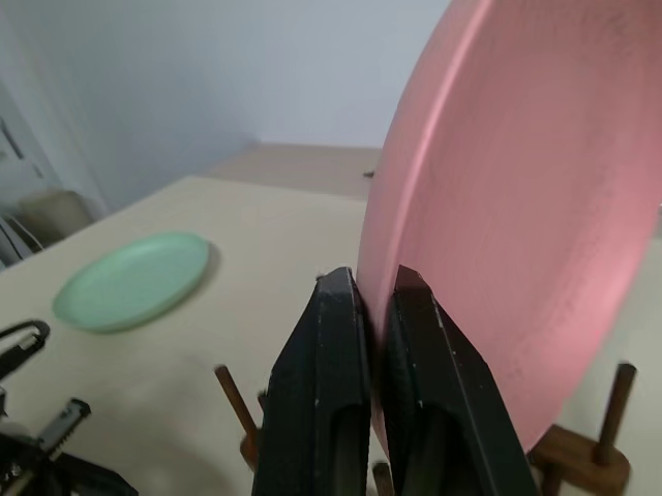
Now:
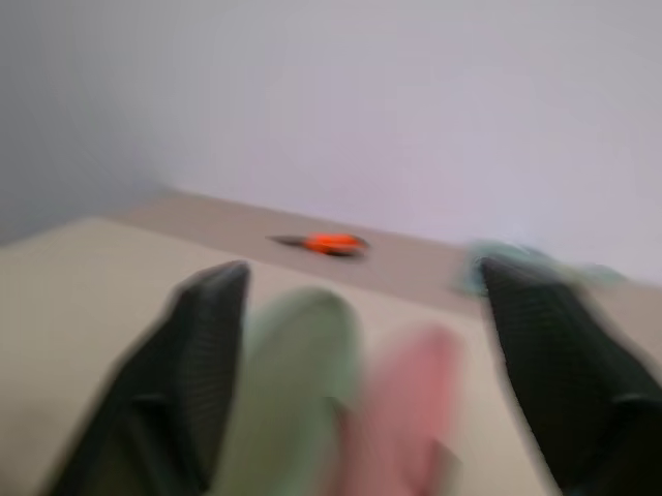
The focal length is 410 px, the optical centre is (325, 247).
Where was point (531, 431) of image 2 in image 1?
on the gripper
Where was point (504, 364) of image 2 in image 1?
on the gripper
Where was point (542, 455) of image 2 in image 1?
on the gripper
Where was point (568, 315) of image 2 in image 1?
on the gripper
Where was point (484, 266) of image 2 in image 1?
on the gripper
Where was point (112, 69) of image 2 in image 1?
[190, 16]
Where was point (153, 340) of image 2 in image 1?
on the gripper
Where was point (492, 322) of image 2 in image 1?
on the gripper
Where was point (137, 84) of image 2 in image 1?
[215, 26]
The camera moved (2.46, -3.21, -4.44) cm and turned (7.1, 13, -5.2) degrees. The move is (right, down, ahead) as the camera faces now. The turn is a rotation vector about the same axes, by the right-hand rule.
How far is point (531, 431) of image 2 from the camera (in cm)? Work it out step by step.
In image 1: it moves with the camera, so can't triangulate
Depth by eye ≈ 7.6 cm
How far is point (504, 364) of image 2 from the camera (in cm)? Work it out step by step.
In image 1: it moves with the camera, so can't triangulate
Depth by eye ≈ 8.6 cm
